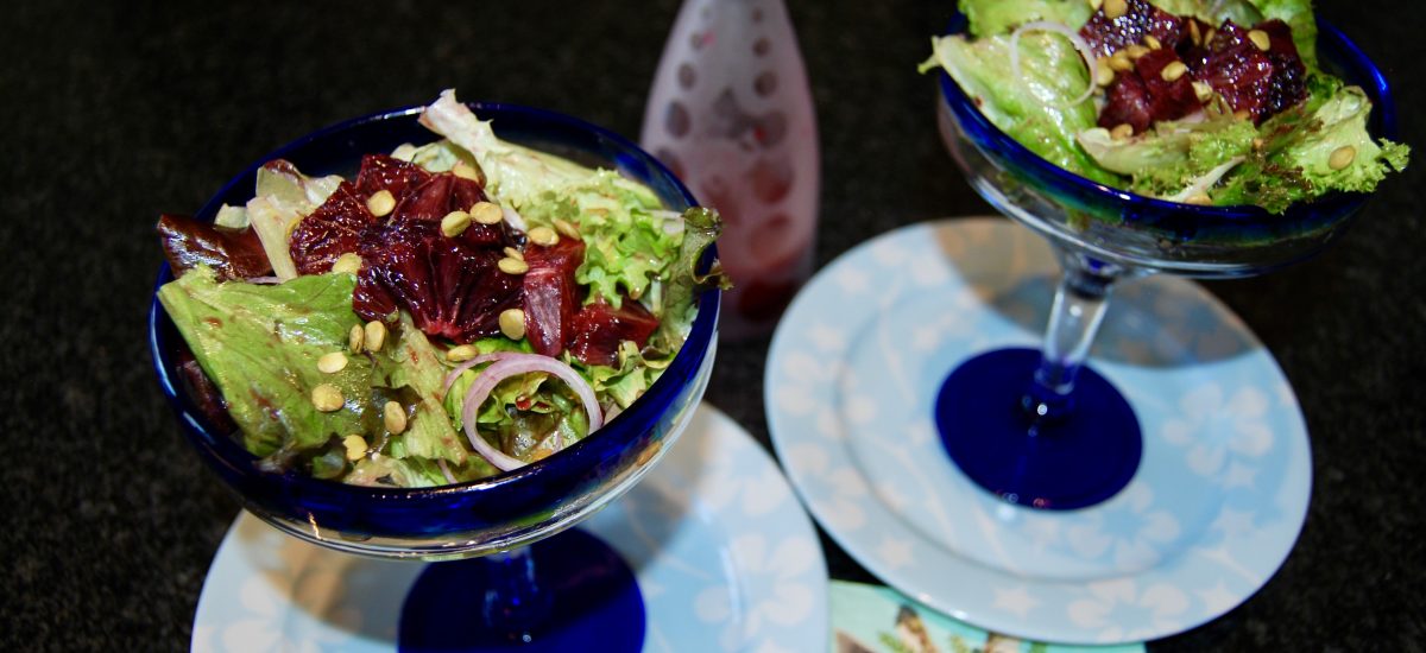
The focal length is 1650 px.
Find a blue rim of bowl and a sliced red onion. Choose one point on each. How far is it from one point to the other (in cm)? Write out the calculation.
Blue rim of bowl: at (590, 445), depth ≈ 35.3 cm
Sliced red onion: at (509, 371), depth ≈ 37.1 cm
Offset in the image plane ≈ 2.5 cm
Depth offset = 37.1 − 35.3 = 1.8 cm
Distance = √(offset in the image plane² + depth offset²) = √(2.5² + 1.8²) = 3.1 cm
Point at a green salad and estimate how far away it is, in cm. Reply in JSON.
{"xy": [433, 305], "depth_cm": 38.4}
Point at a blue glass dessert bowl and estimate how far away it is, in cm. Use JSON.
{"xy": [491, 496], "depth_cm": 34.7}
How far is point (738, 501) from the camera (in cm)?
48.2
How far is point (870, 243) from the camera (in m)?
0.573
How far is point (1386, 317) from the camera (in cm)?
55.7
